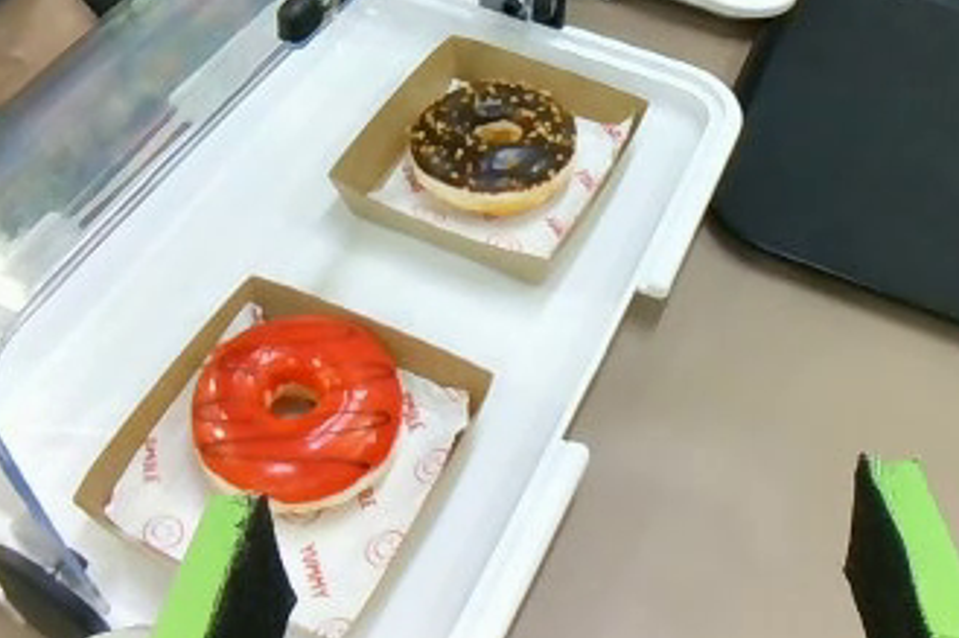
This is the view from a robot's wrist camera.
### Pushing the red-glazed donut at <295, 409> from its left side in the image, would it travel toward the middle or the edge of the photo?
the middle

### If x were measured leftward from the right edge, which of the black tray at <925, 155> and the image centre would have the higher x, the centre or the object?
the centre

